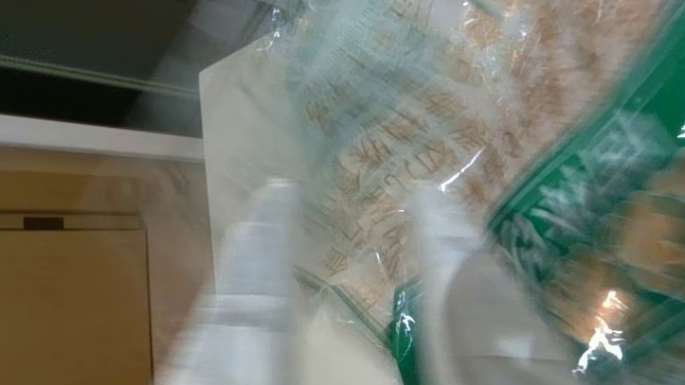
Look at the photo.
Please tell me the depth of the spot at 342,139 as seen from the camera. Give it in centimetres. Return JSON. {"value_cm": 31}
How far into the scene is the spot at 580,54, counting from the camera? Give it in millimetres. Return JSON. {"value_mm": 223}
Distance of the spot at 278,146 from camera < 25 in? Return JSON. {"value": true}
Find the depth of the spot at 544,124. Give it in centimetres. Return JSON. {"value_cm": 23}
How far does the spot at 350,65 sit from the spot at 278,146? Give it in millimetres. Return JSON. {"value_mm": 64}
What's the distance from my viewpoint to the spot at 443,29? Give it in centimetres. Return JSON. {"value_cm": 27}
